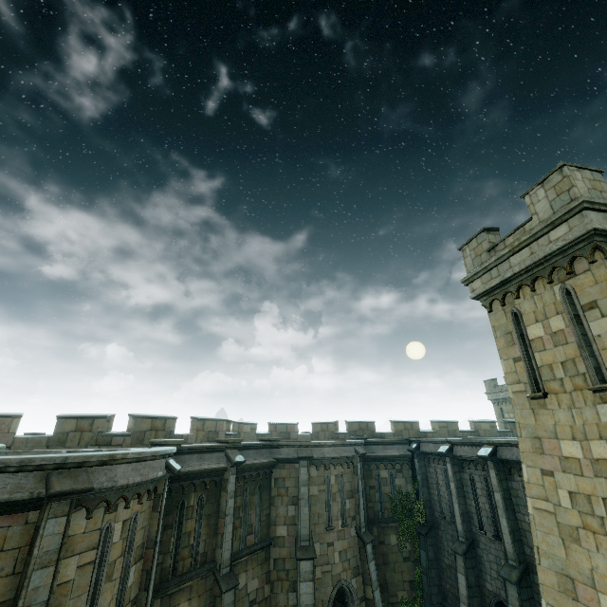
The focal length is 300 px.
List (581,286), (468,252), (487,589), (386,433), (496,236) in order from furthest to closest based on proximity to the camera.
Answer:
(386,433), (487,589), (468,252), (496,236), (581,286)

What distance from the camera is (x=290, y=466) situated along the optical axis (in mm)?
16812

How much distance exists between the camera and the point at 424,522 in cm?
1847

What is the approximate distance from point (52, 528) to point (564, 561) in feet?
38.2

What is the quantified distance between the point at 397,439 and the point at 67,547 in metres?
18.5

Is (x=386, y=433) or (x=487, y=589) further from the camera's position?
(x=386, y=433)

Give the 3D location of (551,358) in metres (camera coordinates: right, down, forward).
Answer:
(6.47, 1.45, 7.91)

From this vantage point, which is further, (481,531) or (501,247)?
(481,531)

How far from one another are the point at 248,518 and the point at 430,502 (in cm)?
1148

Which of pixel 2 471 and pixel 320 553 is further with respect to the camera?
pixel 320 553

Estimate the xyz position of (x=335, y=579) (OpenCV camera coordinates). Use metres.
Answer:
(1.60, 13.90, 15.26)

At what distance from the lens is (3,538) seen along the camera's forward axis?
634 cm

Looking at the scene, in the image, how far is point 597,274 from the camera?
702cm

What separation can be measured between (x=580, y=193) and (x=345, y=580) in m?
19.2

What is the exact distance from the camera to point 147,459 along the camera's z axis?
9.10m

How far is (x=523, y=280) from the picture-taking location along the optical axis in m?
8.82

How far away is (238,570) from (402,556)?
414 inches

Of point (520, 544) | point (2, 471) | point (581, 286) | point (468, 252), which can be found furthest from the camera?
point (520, 544)

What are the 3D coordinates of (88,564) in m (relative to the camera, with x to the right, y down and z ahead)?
(-5.25, 6.38, 7.41)

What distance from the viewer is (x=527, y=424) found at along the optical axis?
8.41 metres

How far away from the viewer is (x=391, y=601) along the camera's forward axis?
17.1m

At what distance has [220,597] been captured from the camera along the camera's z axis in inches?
476

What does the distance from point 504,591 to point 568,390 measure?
12.4m
